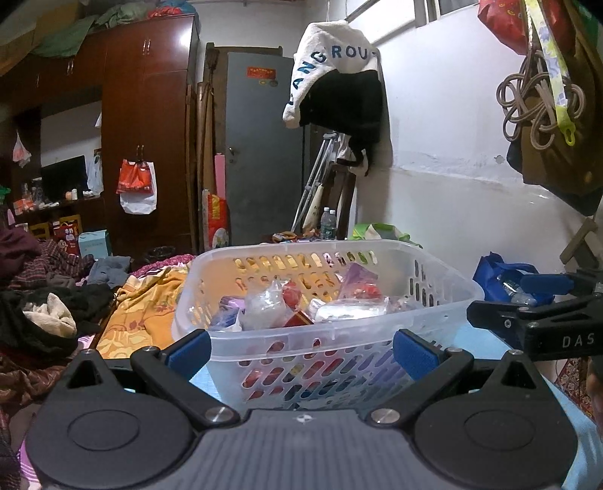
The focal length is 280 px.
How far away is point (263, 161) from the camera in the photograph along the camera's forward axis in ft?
8.391

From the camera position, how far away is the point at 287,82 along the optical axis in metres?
2.292

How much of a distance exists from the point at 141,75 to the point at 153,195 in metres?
1.076

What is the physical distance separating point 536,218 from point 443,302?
0.566m

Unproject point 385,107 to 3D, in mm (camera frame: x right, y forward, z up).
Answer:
(425, 1200, 799)

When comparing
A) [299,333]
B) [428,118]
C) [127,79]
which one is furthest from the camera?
[127,79]

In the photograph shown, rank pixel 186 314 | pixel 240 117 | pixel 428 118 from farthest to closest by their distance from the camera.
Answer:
pixel 240 117 > pixel 428 118 > pixel 186 314

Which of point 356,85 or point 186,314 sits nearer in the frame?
point 186,314

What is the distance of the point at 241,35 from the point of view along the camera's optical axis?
6.942 ft

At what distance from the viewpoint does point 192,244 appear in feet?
7.672

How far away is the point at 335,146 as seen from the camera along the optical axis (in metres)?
1.680

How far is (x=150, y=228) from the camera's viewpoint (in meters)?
2.165

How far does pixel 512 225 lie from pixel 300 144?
2.329 metres

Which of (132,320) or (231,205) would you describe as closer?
(132,320)

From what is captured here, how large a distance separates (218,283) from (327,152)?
1674mm

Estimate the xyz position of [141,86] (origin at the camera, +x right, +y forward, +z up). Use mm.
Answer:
(-1317, 1681, 1494)

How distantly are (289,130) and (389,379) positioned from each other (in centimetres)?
269.6

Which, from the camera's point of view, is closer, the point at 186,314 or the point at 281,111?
the point at 186,314

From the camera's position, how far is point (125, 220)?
2.073m

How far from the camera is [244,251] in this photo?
34.3cm

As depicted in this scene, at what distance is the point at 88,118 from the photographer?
75.27 inches

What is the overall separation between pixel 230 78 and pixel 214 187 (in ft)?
3.574

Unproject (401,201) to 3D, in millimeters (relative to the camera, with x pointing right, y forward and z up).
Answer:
(463, 1213, 305)
